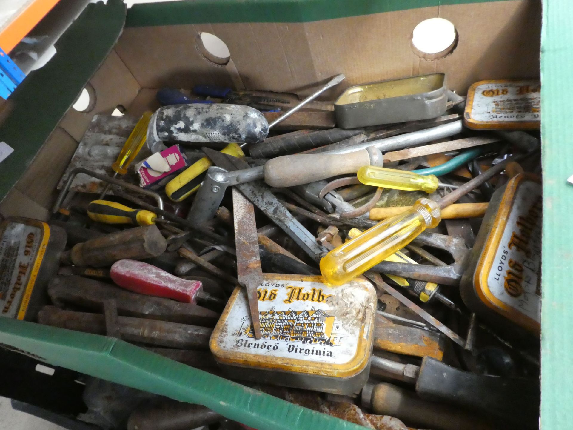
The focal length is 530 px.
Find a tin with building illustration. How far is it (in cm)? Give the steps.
Pixel: (300, 334)
Edges: (211, 337), (372, 332)
Apparent span = √((372 − 211)² + (337 − 332)²) = 161 px
Actual span ≈ 10.4 cm
Distance from the camera = focal length × actual span ÷ apparent span = 530 × 10.4 ÷ 161 = 34.2 cm
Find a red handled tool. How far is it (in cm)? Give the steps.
Pixel: (158, 282)
Edges: (112, 269), (224, 303)
Apparent span = √((224 − 112)² + (303 − 269)²) = 117 px
Actual span ≈ 8.9 cm
Distance from the camera = focal length × actual span ÷ apparent span = 530 × 8.9 ÷ 117 = 40.3 cm
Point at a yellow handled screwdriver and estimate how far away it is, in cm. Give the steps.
Pixel: (394, 233)
Edges: (323, 276), (528, 154)
Apparent span = √((528 − 323)² + (276 − 154)²) = 239 px
Actual span ≈ 16.6 cm
Distance from the camera = focal length × actual span ÷ apparent span = 530 × 16.6 ÷ 239 = 36.8 cm
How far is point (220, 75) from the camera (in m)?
0.513
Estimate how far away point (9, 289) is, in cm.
42.0
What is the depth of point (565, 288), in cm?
24.2
